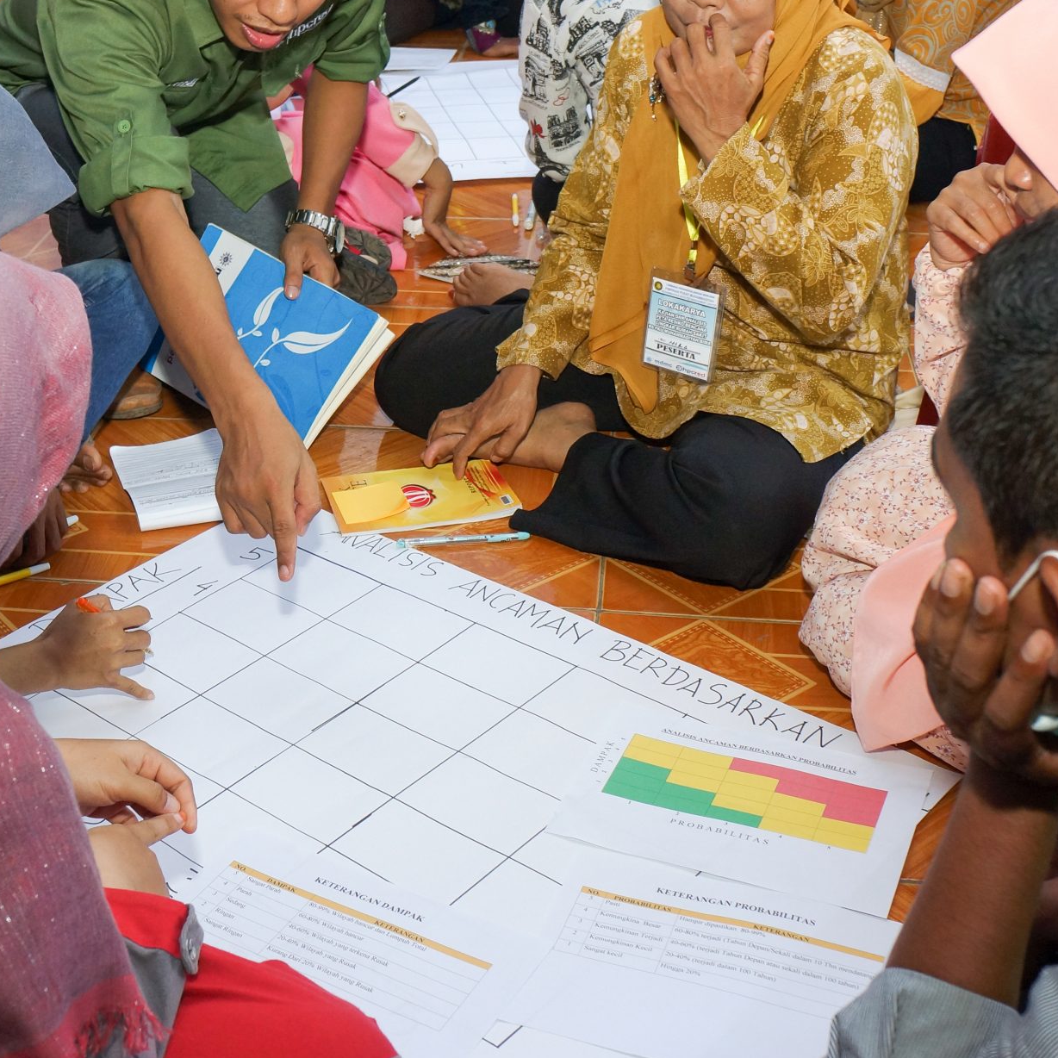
Q: Am I right that the blue notebook is wider than 0.099 m?
A: Yes
Q: Estimate depth: the black trousers at (625, 482).
A: Close to 2.03 m.
